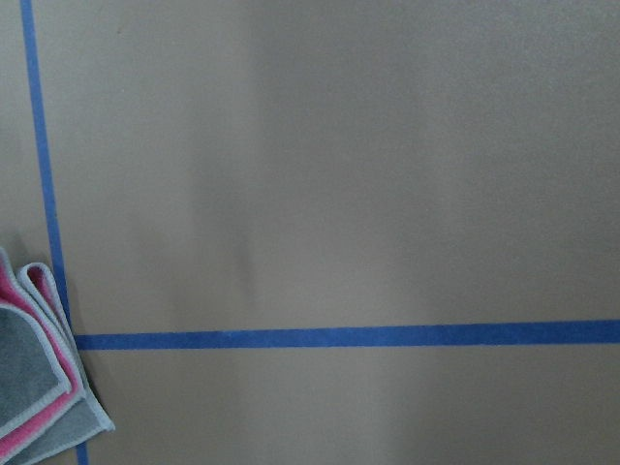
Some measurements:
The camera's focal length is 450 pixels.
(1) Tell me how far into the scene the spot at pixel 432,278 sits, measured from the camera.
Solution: About 212mm
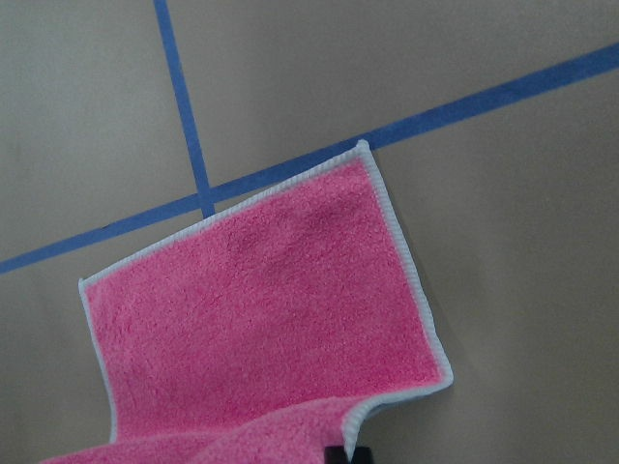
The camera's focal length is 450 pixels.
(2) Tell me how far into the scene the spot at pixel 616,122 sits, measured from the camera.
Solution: About 189mm
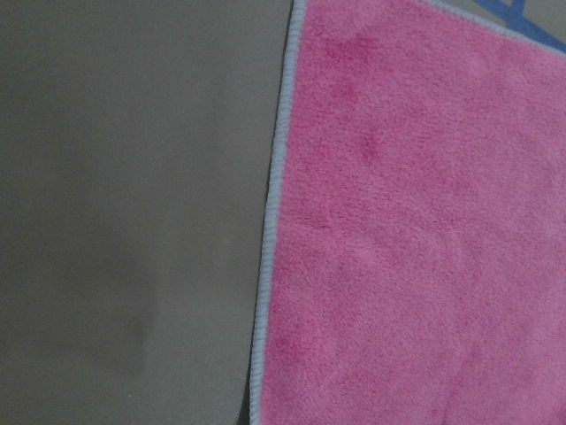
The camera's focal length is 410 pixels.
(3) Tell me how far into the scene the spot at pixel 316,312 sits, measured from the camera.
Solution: About 208mm
